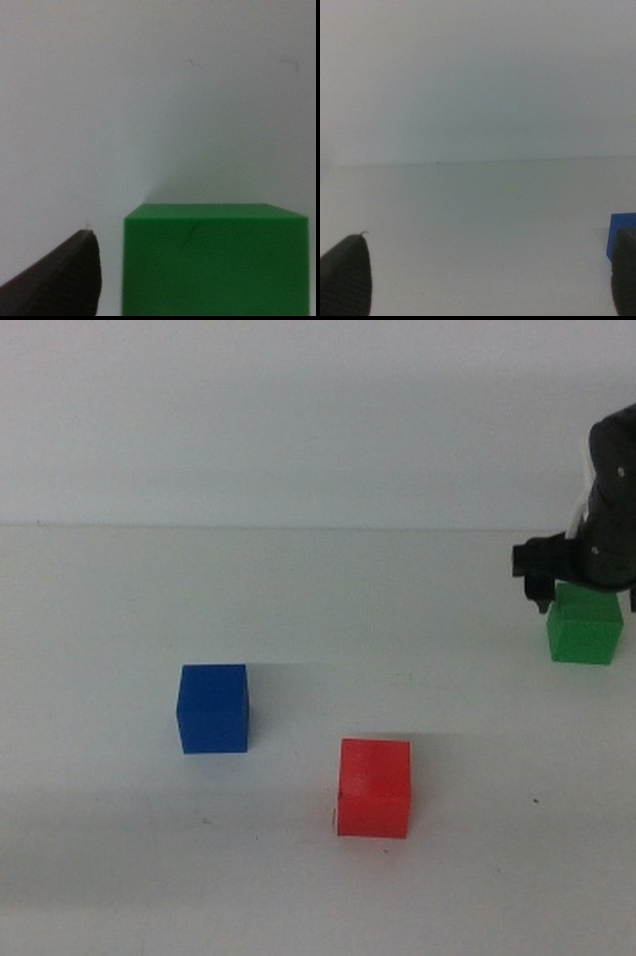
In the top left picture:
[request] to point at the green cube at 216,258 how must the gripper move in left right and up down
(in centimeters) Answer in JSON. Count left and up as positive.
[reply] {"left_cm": 0.1, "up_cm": 0.8}
